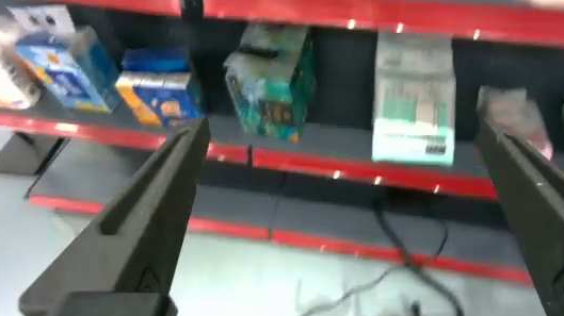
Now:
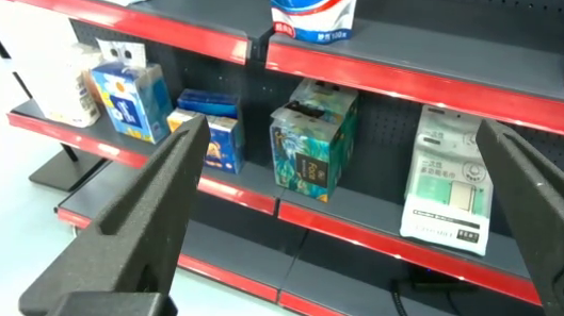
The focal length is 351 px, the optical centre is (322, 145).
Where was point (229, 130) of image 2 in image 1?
[184, 85]
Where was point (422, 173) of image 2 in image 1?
[386, 97]
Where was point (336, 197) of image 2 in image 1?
[306, 134]
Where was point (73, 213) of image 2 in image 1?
[46, 196]
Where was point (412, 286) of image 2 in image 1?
[391, 202]
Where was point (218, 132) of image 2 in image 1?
[173, 91]
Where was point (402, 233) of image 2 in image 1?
[374, 158]
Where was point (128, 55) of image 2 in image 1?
[51, 21]
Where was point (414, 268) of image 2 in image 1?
[391, 185]
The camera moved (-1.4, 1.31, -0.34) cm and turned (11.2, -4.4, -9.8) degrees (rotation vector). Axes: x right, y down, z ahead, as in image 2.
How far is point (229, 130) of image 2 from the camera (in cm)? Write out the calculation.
Same point in image 1: (184, 85)
Lens distortion: small
Corrected for the turn = (184, 85) rotated by (-11.2, 4.4, 9.8) degrees = (222, 135)
Shift in x = 222 − 229 = -7 px, too small to triangulate
Depth ≈ 75.0 cm
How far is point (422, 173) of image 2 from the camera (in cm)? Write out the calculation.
Same point in image 1: (386, 97)
Lens distortion: small
Corrected for the turn = (386, 97) rotated by (-11.2, 4.4, 9.8) degrees = (415, 179)
Shift in x = 415 − 422 = -7 px, too small to triangulate
Depth ≈ 74.8 cm
